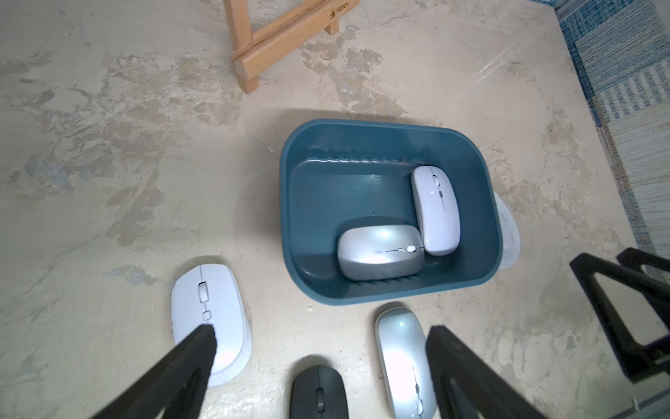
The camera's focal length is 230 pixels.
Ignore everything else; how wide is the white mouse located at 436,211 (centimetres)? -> 5.6 centimetres
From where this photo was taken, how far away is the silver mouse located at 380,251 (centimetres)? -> 25.8 centimetres
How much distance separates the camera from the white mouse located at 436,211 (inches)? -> 11.4 inches
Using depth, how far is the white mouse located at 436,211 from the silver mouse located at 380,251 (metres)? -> 0.093 metres
